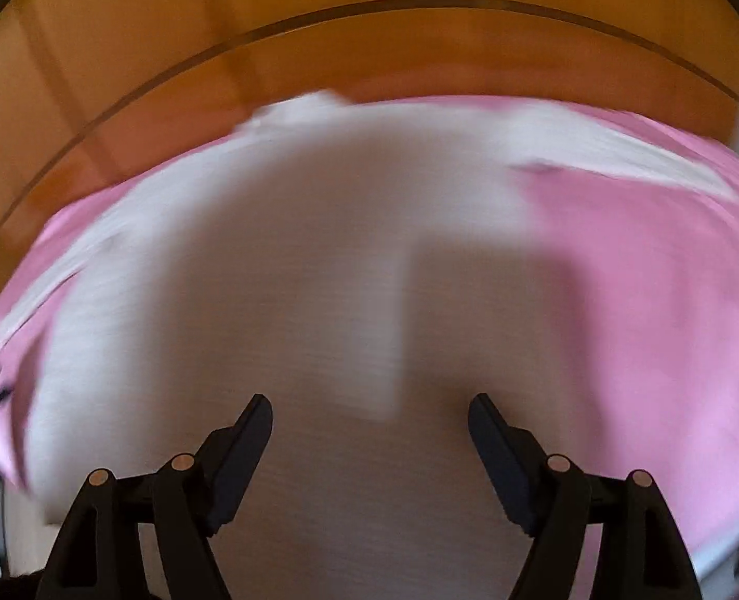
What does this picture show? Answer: A blurry view past two black gripper fingers of a pale cloth lying over a pink one, with orange-brown wood behind them.
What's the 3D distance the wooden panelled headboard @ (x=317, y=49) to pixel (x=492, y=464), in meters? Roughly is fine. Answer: 0.53
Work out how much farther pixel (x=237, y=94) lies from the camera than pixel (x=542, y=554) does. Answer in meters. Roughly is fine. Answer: 0.37
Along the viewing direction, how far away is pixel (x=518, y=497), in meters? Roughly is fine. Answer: 0.07
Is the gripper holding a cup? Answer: No, it isn't
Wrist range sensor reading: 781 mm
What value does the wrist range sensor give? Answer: The wrist range sensor reads 781 mm.
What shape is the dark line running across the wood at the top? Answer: A curved arc
